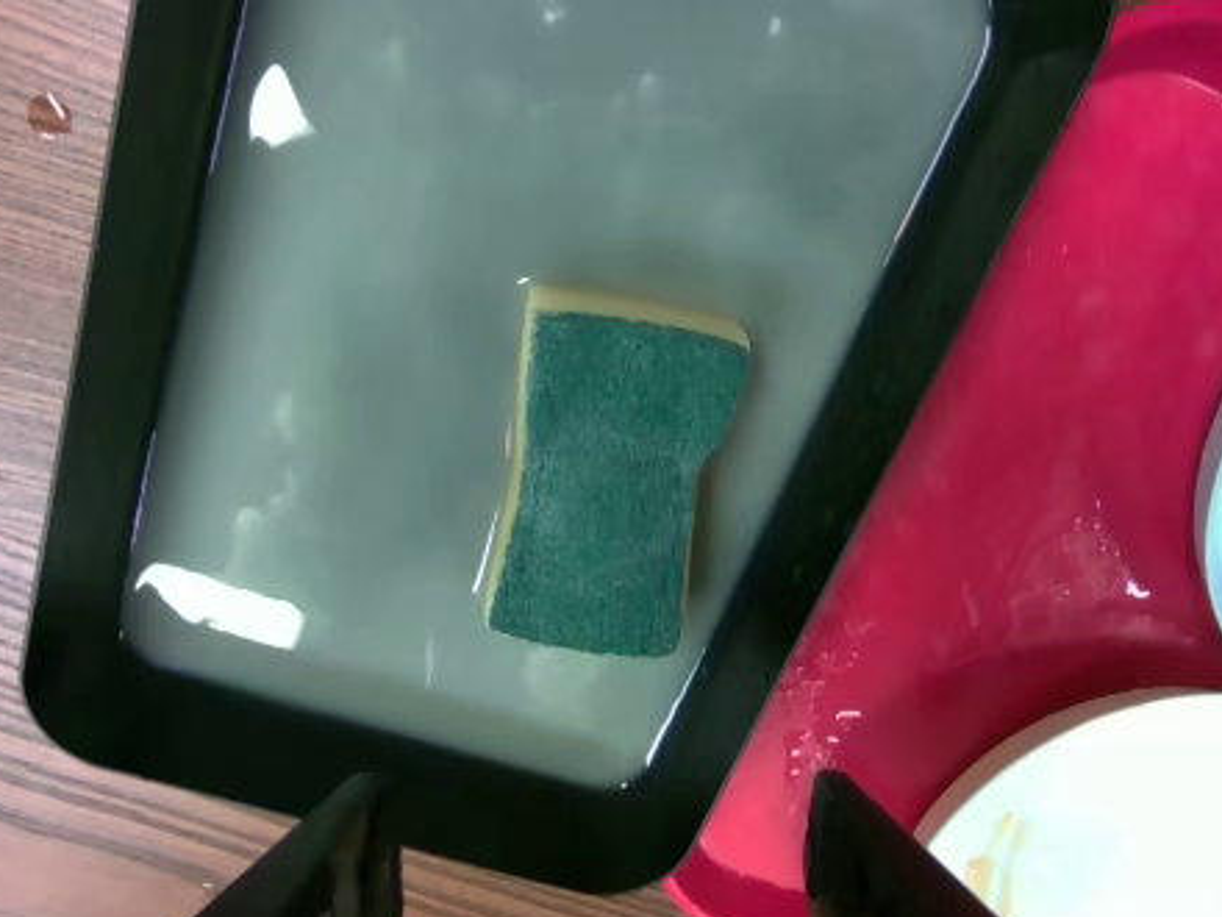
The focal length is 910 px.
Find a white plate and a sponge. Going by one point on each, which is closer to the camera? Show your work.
White plate: at (1178, 835), depth ≈ 30.3 cm
Sponge: at (631, 384), depth ≈ 21.7 cm
Comparison: 21.7 < 30.3
Closer: sponge
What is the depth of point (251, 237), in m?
0.23
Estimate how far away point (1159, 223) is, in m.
0.24
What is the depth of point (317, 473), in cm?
25.3
